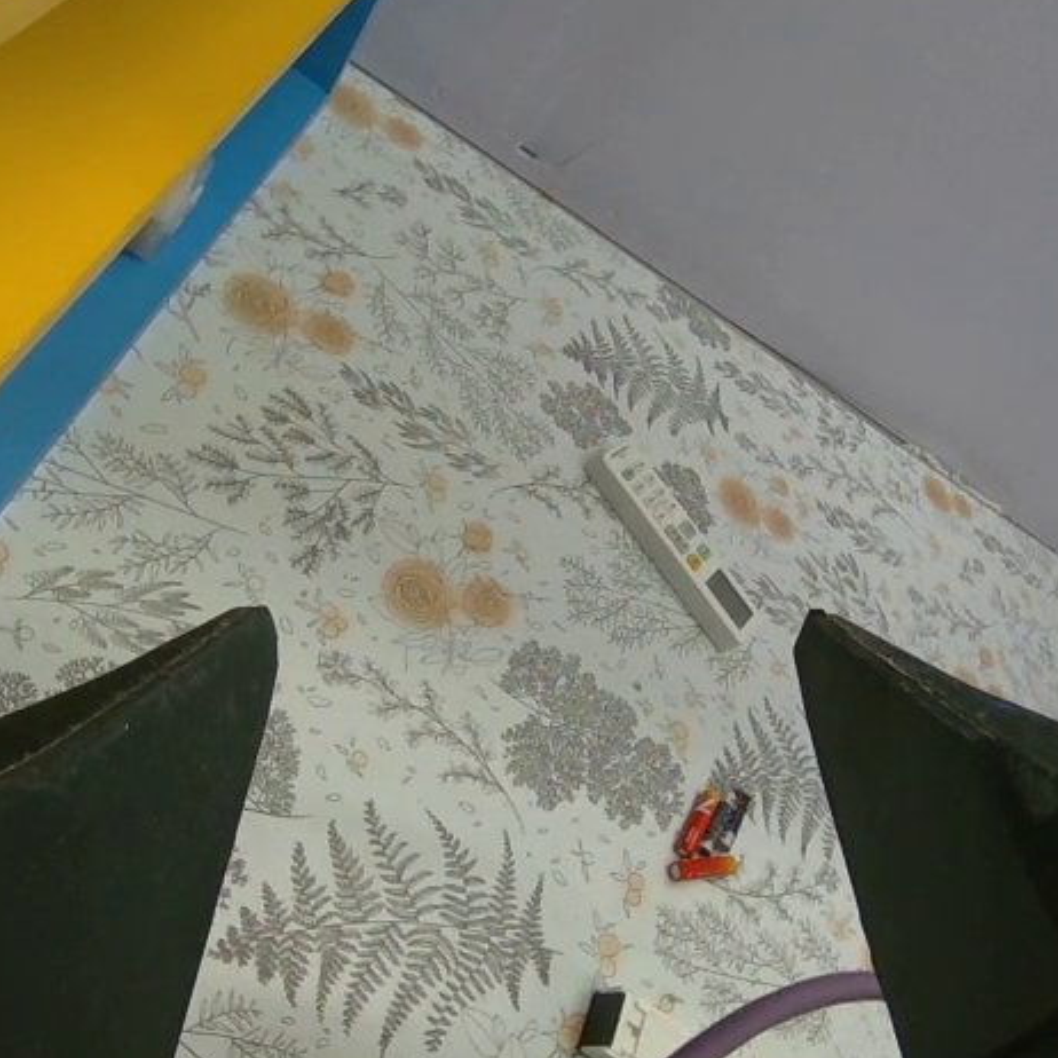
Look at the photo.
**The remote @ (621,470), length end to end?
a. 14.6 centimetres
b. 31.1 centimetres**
a

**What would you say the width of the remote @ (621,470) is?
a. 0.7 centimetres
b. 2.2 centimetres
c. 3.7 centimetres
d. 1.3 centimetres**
c

